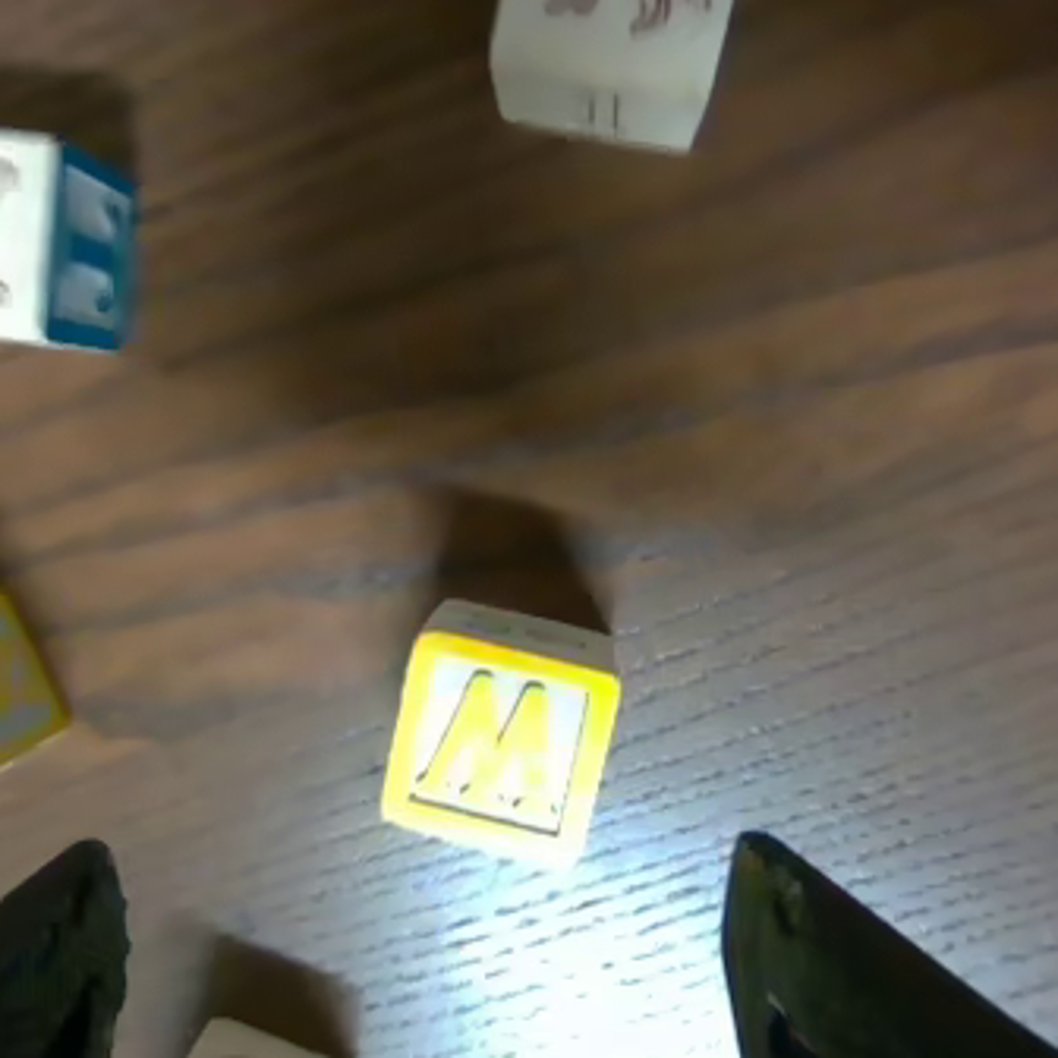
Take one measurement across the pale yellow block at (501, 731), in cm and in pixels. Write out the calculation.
Physical size ≈ 2.9 cm
Opposite edges: (401, 707), (603, 756)
Apparent size = √((603 − 401)² + (756 − 707)²) = 208 px
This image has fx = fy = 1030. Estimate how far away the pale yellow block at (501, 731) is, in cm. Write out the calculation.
Depth = focal length × physical size ÷ apparent size = 1030 × 2.9 ÷ 208 = 14.4 cm
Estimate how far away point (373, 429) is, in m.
0.174
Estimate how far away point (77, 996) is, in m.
0.082
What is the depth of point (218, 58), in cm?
17.1
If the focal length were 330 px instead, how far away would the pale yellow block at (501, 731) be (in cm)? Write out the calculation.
Depth = focal length × physical size ÷ apparent size = 330 × 2.9 ÷ 208 = 4.6 cm
